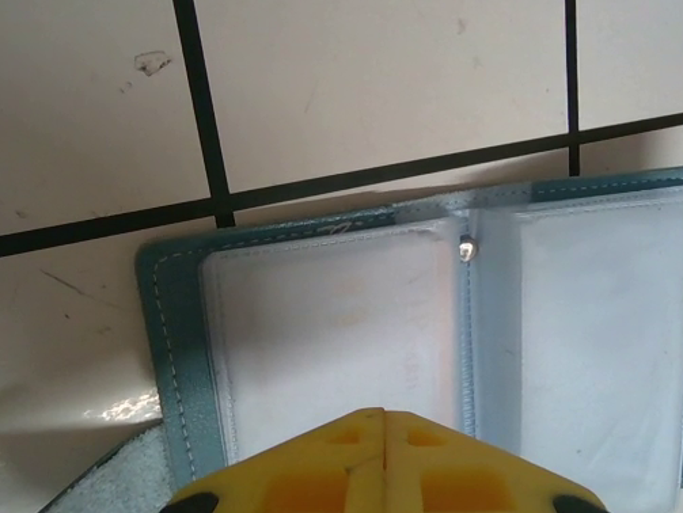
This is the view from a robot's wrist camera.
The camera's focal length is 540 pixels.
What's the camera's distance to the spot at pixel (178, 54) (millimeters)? about 107 mm
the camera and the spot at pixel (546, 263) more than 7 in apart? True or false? false
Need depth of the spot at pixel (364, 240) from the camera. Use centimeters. about 12.3 cm
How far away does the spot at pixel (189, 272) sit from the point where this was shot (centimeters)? about 11.4 cm
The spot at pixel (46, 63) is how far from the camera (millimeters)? about 100 mm
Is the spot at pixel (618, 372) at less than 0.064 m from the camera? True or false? false
